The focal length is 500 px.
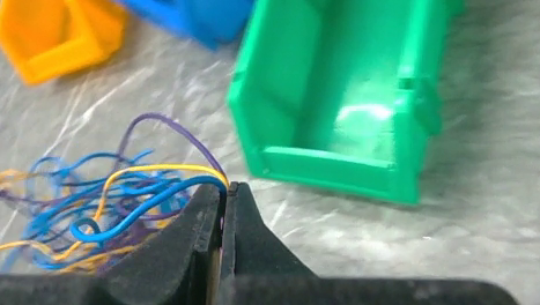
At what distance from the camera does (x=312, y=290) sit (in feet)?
0.11

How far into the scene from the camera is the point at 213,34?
1.370 ft

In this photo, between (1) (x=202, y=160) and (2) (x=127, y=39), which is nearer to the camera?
(1) (x=202, y=160)

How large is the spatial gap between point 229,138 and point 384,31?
0.15 metres

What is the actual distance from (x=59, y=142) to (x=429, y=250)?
0.39 meters

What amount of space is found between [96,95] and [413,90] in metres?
0.36

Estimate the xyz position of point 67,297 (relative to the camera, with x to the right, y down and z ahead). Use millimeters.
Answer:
(-13, 9, 32)

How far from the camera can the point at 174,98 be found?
464 millimetres

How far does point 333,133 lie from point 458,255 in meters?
0.12

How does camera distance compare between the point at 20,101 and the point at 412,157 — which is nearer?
the point at 412,157

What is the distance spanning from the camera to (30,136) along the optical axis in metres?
0.55

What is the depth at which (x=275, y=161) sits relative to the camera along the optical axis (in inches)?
13.50

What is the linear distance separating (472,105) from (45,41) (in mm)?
458

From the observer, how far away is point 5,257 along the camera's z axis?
0.52m

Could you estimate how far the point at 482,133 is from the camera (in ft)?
1.07

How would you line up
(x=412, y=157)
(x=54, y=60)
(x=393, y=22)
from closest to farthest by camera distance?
(x=412, y=157)
(x=393, y=22)
(x=54, y=60)

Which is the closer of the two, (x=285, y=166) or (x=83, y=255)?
(x=285, y=166)

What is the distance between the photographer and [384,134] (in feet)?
1.16

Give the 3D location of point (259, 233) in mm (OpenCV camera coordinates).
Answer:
(-2, 16, 100)

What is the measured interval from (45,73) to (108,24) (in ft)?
0.29

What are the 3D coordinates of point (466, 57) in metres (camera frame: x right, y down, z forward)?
(0.133, -0.065, 0.344)

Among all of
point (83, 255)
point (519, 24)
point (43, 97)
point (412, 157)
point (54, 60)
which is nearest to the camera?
point (412, 157)

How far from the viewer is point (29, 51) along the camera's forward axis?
53.2 centimetres
